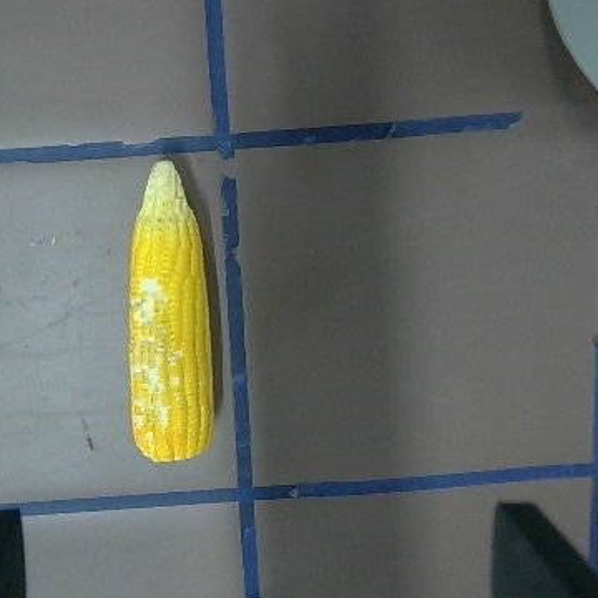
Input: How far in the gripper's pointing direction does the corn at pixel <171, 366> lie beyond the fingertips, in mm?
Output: around 304 mm
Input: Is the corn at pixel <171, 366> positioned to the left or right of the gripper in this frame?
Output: left
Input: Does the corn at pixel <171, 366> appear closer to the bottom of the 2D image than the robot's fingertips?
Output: no
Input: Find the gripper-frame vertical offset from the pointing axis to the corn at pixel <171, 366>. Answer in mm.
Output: 47 mm down
